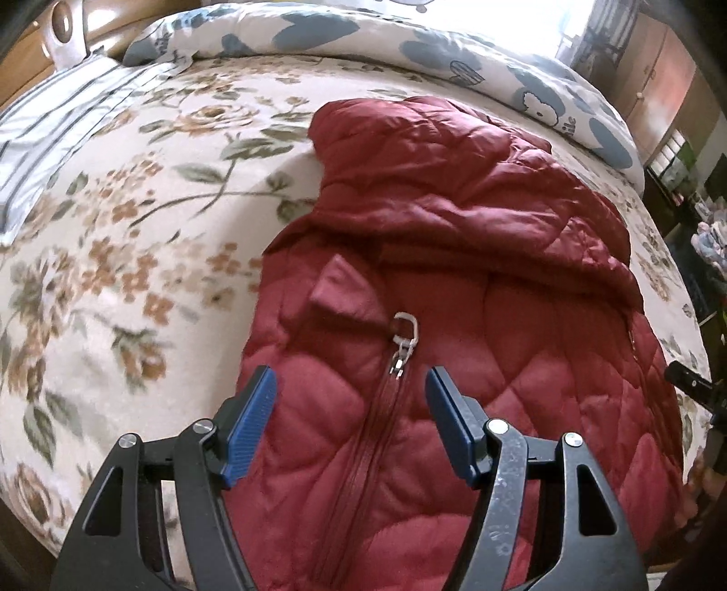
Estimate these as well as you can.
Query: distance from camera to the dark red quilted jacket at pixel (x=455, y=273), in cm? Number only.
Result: 18.4
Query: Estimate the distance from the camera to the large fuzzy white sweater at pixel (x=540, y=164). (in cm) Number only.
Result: No large fuzzy white sweater in this image
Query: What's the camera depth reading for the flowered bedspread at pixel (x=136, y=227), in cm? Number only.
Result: 21.2
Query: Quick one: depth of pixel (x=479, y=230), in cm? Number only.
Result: 16.8
